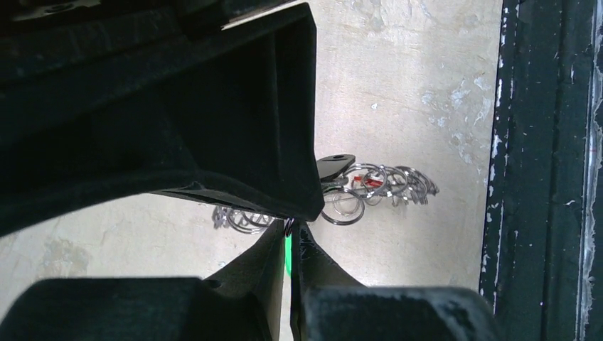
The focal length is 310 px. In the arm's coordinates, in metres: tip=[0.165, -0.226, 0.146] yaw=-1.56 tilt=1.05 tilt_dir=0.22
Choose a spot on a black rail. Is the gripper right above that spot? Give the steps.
Black rail: pixel (547, 170)
Spot straight below the gripper: (345, 227)
Error right in the image ≈ 0.155 m
Error up in the image ≈ 0.042 m
Image right, in the arm's axes = (cos(yaw), sin(yaw)) = (cos(-1.56), sin(-1.56)) = (0.011, -1.000)
Image up, in the arm's axes = (-sin(yaw), cos(yaw)) = (1.000, 0.011)
Move = error right * image right + error up * image up = 0.155 * (0.011, -1.000) + 0.042 * (1.000, 0.011) = (0.044, -0.155) m
New position = tip + move = (0.165, -0.226) + (0.044, -0.155) = (0.209, -0.381) m
Distance to move = sqrt(0.044^2 + (-0.155)^2) = 0.161 m
Lined up (within 0.02 m)? 0.161 >= 0.02, so no
